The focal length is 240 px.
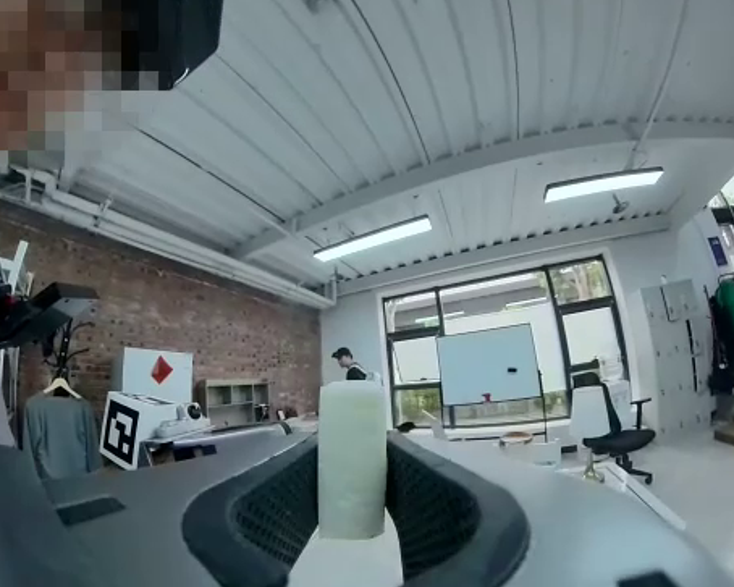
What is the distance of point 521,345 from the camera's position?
106.39 inches

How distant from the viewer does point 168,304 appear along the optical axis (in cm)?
207.7

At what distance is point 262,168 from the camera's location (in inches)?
72.04

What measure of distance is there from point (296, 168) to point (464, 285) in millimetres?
3017

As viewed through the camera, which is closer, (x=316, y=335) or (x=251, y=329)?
(x=251, y=329)

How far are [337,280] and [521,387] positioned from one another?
3235 mm

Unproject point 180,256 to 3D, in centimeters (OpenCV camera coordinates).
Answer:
(-186.1, -40.8, 209.1)

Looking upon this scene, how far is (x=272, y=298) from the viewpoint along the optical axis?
3470 mm

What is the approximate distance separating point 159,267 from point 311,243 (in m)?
1.741

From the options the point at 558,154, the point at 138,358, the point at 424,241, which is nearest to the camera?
the point at 138,358

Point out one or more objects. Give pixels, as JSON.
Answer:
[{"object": "person", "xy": [343, 364]}]

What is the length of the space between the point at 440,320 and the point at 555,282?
6.141 feet

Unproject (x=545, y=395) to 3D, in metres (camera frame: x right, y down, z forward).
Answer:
(2.585, 1.404, 2.916)

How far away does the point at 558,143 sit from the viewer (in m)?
1.485

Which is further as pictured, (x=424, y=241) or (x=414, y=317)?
(x=414, y=317)

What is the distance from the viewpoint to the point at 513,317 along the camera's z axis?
11.142ft

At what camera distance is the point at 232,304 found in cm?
280.1

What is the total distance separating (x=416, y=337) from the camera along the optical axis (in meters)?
3.926
